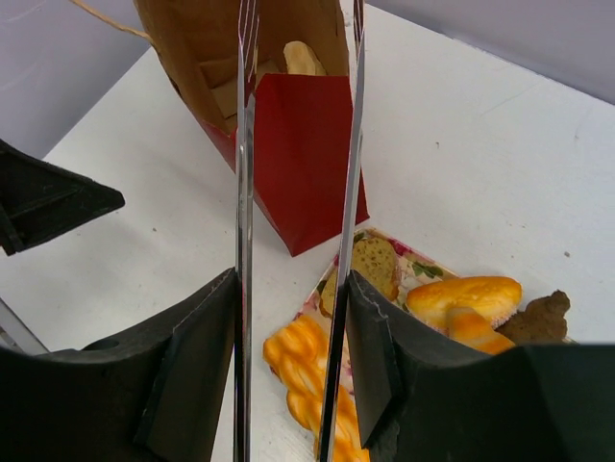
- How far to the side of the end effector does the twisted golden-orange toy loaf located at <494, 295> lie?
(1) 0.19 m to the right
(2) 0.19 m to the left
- (1)
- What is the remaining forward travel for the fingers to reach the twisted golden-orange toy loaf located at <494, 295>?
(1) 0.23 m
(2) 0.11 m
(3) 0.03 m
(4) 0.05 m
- (2)
